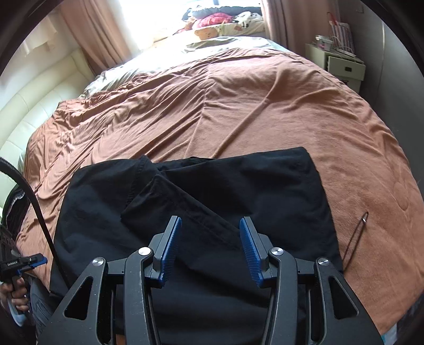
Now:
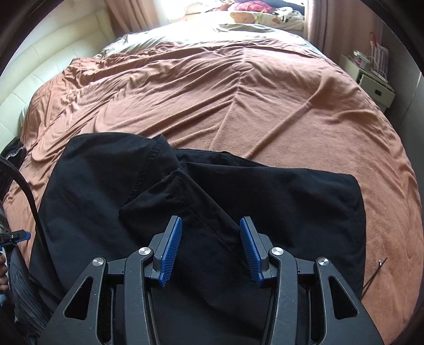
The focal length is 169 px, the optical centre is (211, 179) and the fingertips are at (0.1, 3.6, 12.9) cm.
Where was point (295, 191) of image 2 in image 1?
[246, 171]
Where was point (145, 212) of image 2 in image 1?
[138, 211]
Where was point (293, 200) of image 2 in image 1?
[246, 178]
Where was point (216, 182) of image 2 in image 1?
[185, 179]
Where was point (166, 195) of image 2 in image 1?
[150, 194]
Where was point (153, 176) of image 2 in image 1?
[141, 185]
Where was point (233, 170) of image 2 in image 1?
[196, 167]
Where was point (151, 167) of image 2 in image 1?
[139, 179]
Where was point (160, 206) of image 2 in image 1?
[147, 202]
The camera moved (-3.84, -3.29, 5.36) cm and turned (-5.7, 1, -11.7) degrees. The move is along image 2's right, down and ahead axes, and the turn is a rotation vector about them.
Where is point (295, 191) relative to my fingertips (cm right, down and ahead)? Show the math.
In image 1: (246, 171)
Lens distortion: too large to triangulate
Depth by eye ≈ 16.3 cm
Right of the camera ≈ 9.0 cm
Down from the camera ≈ 1.3 cm
From the fingertips = (right, down, depth) - fingertips = (9.0, 1.3, 16.3) - (0.1, 3.6, 12.9) = (8.9, -2.3, 3.4) cm
Between the fingers? no
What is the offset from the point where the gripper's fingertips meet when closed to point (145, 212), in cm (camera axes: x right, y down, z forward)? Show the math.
In image 1: (138, 211)
Lens distortion: small
With the camera's turn undone = (138, 211) rotated by (5.7, -1, 11.7) degrees = (132, 178)
Disparity in y = 178 - 212 = -34 px
Pixels from centre = 178 - 179 = -1 px
Depth = (focal length · move down - pixels from centre · move ahead) / disparity = (169 · (-3.29) - (-1) · 5.36) / (-34) = (-556.01 - (-5.36)) / (-34) = -550.65 / (-34) = 16.2 cm
Right of the camera ≈ -6.8 cm
Down from the camera ≈ 3.4 cm
From the fingertips = (right, down, depth) - fingertips = (-6.8, 3.4, 16.2) - (0.1, 3.6, 12.9) = (-6.9, -0.2, 3.3) cm
Between the fingers? no
